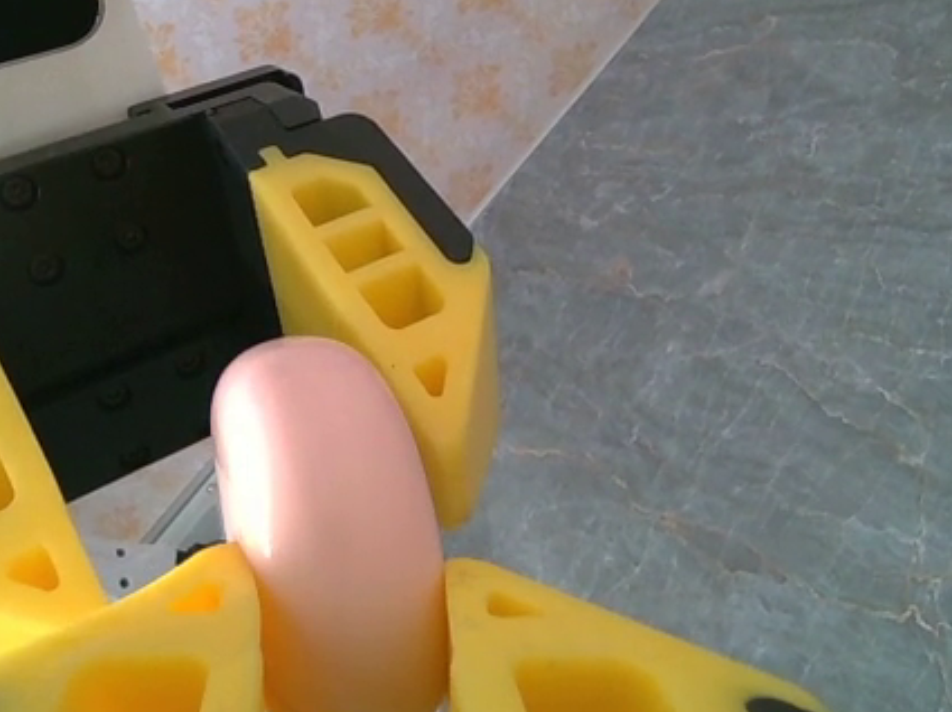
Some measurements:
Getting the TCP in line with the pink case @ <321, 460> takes 0 cm left and 2 cm up.
